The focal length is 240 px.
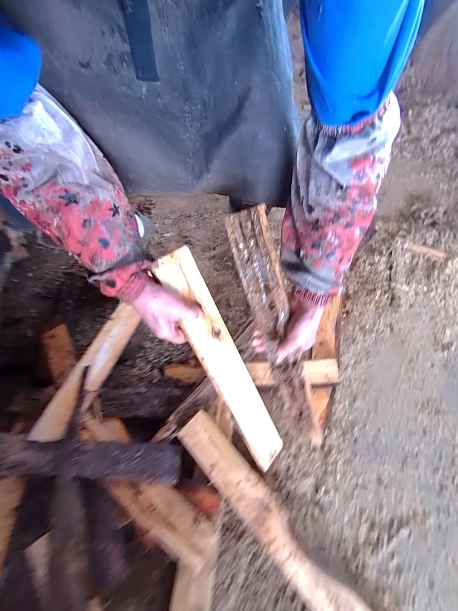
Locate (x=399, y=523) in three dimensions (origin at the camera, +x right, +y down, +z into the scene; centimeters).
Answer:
(36.7, 46.8, 50.9)

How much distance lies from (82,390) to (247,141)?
0.591m

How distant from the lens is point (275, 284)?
387 mm

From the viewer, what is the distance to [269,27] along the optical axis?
0.308m

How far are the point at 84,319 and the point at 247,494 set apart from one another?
62.9cm

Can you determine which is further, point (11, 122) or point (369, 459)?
point (369, 459)

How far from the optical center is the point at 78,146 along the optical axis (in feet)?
0.892

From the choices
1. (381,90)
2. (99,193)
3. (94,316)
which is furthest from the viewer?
(94,316)

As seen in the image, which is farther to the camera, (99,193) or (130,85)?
(130,85)

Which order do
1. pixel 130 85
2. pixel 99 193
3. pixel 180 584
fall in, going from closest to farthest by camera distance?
1. pixel 99 193
2. pixel 130 85
3. pixel 180 584

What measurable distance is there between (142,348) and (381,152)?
2.121 feet

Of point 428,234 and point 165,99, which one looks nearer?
point 165,99

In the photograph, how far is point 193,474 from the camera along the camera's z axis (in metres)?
0.538

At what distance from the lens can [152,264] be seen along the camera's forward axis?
1.163 ft

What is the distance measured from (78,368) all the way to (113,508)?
31.2cm

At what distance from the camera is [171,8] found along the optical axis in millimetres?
340

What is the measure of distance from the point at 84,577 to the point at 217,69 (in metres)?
0.893

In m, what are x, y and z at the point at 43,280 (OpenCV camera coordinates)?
(-0.609, -0.082, 0.779)

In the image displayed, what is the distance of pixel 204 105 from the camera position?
1.176ft

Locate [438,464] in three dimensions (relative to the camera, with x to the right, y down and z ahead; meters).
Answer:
(0.486, 0.367, 0.549)

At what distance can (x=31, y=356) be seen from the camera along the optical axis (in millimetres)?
711

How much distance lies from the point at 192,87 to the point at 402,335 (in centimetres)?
74.7

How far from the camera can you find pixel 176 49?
1.161ft
